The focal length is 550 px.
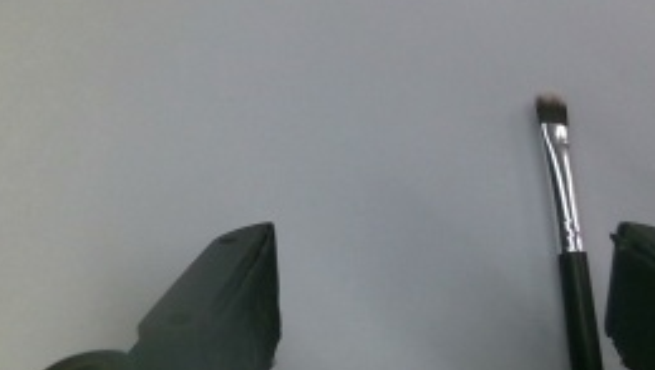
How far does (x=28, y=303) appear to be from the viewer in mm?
160

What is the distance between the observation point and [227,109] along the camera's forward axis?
0.179 meters

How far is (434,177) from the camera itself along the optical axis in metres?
0.156

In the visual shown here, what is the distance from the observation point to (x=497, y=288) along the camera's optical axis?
0.138m

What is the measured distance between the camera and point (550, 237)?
0.465ft

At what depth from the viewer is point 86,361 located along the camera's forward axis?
68mm

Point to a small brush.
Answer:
[575, 290]

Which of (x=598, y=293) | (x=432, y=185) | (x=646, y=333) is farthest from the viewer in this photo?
(x=432, y=185)

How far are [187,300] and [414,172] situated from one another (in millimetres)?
95

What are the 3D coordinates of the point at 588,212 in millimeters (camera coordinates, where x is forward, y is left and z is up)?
(143, -72, -7)

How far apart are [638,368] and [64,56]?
7.72 inches

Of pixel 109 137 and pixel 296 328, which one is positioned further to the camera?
pixel 109 137

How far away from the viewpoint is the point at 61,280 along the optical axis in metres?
0.162

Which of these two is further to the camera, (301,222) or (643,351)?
(301,222)

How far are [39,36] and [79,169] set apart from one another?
0.195 feet

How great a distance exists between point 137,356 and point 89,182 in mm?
119

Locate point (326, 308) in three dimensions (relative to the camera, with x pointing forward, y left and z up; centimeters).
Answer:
(14.4, 0.0, -3.3)

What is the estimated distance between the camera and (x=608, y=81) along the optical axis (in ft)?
0.526
